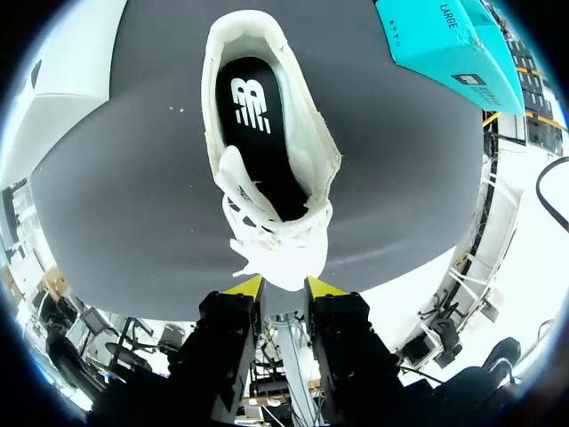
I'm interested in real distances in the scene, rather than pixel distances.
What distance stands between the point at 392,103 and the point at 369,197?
14.6 cm

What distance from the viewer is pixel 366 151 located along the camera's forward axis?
226 mm

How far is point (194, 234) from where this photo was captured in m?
0.226

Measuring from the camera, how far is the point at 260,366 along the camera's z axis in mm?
1485

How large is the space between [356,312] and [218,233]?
0.656ft

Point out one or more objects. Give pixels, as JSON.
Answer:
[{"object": "shoe tongue", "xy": [283, 268]}]

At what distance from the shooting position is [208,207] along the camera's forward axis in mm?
217

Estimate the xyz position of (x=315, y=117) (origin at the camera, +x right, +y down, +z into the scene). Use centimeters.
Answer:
(1.9, -6.1, 11.4)

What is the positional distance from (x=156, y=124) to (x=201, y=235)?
0.507 feet

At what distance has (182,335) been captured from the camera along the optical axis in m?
1.245

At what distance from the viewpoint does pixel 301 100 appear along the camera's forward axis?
0.115 m

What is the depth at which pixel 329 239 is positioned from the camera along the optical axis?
0.266 metres

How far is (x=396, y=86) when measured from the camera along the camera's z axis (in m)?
0.196

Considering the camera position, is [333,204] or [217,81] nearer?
[217,81]

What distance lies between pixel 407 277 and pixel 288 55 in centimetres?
214.0

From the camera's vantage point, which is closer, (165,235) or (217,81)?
(217,81)

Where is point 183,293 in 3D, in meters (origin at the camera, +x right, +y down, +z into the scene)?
(-0.171, 0.139, 0.259)

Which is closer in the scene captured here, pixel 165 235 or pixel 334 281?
pixel 165 235
